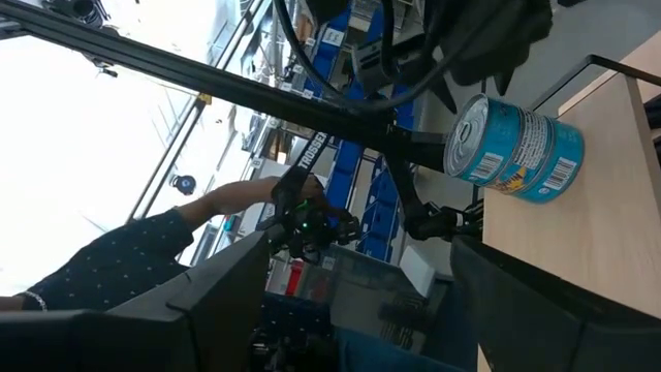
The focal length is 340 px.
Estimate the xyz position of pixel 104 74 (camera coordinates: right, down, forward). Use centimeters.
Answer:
(-194.4, -96.6, 283.3)

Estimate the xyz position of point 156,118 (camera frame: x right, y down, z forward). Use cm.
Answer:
(-180.1, -71.3, 341.4)

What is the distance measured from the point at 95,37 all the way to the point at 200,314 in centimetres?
54.4

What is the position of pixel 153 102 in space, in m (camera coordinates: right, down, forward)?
(-1.799, -0.856, 3.348)

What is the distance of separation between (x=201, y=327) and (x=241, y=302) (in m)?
0.019

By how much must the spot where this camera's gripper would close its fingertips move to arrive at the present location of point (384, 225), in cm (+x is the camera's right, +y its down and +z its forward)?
(50.8, 35.3, 315.4)

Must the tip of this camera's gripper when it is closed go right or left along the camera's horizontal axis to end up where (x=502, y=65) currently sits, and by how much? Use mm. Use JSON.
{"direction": "right", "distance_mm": 101}

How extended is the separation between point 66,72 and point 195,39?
1554mm

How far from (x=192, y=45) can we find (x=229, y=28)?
2.800ft

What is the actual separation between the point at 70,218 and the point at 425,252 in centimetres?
288.5

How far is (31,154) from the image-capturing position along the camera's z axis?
2361mm

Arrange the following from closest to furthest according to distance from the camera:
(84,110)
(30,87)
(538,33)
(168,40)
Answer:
(538,33), (30,87), (84,110), (168,40)

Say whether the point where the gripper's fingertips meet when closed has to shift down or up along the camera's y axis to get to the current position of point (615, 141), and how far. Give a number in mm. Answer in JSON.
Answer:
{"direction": "up", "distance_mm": 57}

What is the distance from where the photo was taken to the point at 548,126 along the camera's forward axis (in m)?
0.303

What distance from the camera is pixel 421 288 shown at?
3.342 feet

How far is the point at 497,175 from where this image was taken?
0.310 meters

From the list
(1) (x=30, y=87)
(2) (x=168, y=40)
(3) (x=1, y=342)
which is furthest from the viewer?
(2) (x=168, y=40)

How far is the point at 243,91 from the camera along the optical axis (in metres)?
0.461

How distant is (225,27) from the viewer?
14.361 ft

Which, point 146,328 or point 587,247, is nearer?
point 146,328

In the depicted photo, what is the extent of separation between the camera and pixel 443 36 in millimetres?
232

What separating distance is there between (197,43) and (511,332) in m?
4.413

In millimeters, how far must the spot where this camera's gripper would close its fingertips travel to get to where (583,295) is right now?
59

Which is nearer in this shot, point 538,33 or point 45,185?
point 538,33

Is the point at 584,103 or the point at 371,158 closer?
the point at 584,103

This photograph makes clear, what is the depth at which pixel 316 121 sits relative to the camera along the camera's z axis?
0.468 m

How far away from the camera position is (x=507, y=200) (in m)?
0.389
